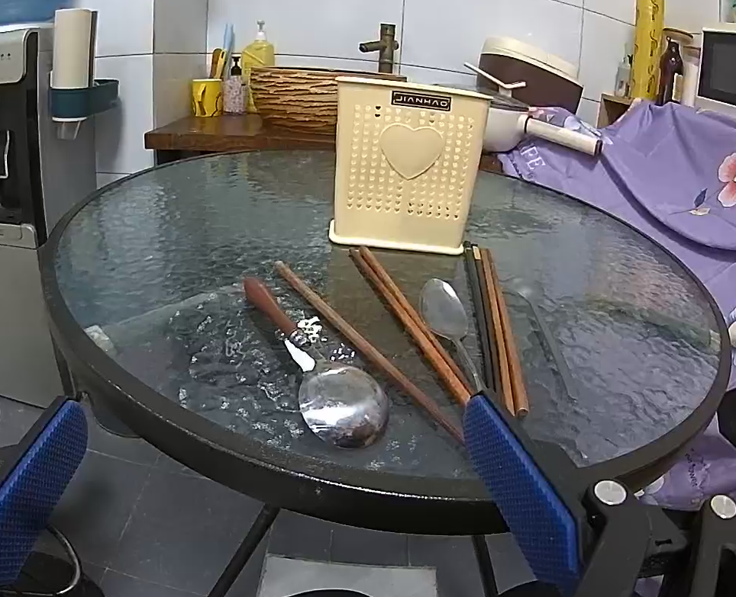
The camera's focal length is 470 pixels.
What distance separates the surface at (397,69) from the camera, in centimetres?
128.9
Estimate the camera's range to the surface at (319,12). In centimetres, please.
120.2
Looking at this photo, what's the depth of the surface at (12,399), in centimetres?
100.0
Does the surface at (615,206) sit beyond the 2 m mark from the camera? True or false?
False
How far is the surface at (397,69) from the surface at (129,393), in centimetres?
131.3
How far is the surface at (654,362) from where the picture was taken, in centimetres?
32.7
